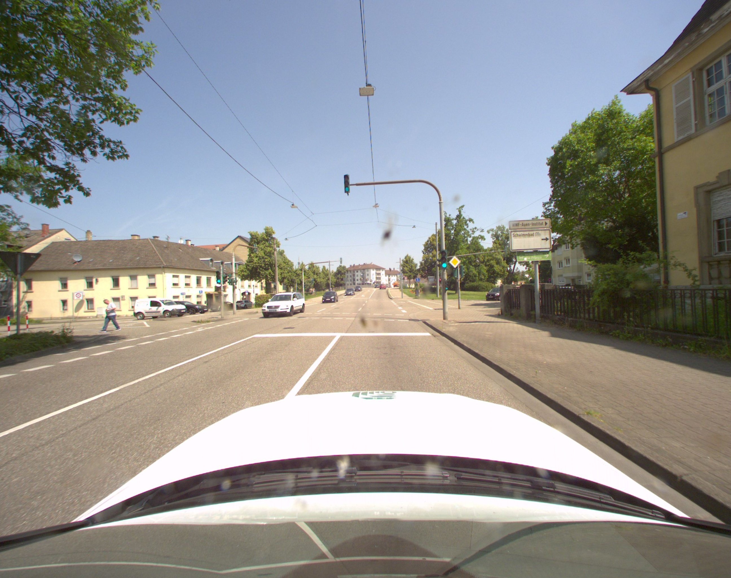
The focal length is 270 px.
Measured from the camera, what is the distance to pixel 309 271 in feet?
200

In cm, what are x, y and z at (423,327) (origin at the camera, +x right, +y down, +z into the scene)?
(209, 158, 1079)

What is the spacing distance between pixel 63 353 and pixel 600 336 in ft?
49.5

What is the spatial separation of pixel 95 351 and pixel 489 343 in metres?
11.1

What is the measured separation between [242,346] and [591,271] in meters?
10.3

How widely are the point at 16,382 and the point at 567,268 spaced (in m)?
57.8

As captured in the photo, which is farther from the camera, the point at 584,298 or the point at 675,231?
the point at 675,231

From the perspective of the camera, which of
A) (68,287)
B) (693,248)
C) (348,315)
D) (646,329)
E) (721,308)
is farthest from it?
(68,287)

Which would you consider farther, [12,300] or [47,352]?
[12,300]

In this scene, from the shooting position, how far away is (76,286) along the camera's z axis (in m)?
36.7

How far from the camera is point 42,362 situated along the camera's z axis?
6.79 metres

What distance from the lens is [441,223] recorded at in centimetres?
1265

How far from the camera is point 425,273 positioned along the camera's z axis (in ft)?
243

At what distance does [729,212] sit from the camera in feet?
26.4

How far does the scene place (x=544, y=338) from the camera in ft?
24.3

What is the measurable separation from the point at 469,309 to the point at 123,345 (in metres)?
17.8

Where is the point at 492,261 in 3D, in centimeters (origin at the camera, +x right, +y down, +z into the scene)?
(3197, -679, 7168)

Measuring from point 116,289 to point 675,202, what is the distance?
51937 millimetres

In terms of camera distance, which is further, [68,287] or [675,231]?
[68,287]

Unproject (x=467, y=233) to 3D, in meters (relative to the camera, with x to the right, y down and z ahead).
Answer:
(18.49, -10.10, 52.35)

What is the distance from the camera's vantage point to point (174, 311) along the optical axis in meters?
23.5

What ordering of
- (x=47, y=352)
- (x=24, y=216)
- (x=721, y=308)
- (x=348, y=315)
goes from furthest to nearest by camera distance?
1. (x=24, y=216)
2. (x=348, y=315)
3. (x=47, y=352)
4. (x=721, y=308)

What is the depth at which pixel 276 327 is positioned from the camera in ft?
38.1
